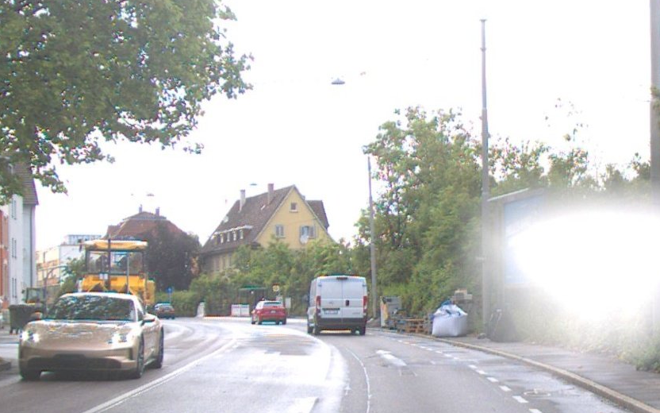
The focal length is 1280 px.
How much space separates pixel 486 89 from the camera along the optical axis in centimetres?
4291

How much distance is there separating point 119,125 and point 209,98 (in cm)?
228

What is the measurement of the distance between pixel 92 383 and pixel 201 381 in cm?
172

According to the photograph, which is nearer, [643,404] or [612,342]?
[643,404]

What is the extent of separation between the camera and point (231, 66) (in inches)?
991

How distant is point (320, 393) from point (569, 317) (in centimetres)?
1712

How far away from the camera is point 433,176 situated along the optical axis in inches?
2882

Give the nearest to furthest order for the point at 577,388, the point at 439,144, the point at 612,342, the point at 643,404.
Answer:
the point at 643,404
the point at 577,388
the point at 612,342
the point at 439,144

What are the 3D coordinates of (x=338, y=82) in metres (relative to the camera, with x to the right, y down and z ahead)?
(0.31, -3.85, 42.52)

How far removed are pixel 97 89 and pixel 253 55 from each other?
340 centimetres

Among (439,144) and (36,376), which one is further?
(439,144)

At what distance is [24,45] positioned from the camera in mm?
21766

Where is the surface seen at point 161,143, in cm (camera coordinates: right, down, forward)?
(-322, -114, 2548)

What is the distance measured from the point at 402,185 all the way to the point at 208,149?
51955mm

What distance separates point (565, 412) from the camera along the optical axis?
1527 cm

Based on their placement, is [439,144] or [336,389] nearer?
[336,389]

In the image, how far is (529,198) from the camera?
39.6m

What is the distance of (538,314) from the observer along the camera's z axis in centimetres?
3615

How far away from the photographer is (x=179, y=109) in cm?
2560

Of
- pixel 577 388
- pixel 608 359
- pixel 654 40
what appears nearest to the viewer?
pixel 577 388

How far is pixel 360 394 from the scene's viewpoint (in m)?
18.8

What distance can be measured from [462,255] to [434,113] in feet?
72.4

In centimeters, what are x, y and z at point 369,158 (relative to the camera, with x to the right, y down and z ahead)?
(226, -259, 7342)
